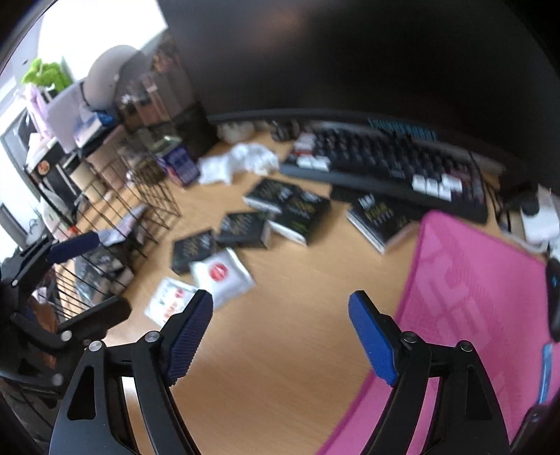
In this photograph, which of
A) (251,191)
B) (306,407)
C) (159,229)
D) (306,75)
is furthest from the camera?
(159,229)

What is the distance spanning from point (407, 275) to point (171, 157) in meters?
0.383

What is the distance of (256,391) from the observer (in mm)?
156

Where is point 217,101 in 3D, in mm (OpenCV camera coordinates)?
(-87, -189, 254)

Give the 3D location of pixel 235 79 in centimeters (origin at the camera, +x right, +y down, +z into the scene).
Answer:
(-5.4, -19.2, 21.2)

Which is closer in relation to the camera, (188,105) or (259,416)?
(259,416)

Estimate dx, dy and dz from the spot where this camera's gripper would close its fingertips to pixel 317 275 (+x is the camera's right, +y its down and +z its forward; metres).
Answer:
(0.038, 0.004, 0.086)

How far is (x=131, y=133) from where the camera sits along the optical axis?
439mm

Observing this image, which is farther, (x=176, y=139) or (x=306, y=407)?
(x=176, y=139)

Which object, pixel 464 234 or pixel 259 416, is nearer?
pixel 259 416

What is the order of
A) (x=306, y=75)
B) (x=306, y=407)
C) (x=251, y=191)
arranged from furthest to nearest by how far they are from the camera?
(x=251, y=191) → (x=306, y=75) → (x=306, y=407)

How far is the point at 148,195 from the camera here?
41.2cm

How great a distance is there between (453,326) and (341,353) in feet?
0.368

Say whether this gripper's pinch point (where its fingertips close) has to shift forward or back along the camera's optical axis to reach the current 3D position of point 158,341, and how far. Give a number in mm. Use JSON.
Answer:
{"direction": "back", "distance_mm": 62}

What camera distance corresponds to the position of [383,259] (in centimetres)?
20.6

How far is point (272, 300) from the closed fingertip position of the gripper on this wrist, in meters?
0.086

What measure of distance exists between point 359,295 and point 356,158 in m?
0.226

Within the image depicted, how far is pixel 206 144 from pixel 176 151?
0.133m

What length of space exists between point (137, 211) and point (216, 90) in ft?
0.887

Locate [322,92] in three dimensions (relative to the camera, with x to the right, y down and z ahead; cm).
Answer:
(4.4, -14.7, 18.4)

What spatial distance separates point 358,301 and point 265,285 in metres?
0.133

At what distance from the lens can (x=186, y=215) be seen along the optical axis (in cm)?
32.7

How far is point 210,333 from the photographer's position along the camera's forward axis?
20.0 cm

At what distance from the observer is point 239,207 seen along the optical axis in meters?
0.306

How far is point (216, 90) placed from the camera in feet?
0.781

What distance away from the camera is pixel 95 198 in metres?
0.495

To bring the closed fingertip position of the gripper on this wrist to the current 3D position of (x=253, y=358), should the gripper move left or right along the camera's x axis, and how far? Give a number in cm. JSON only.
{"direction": "left", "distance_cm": 2.5}
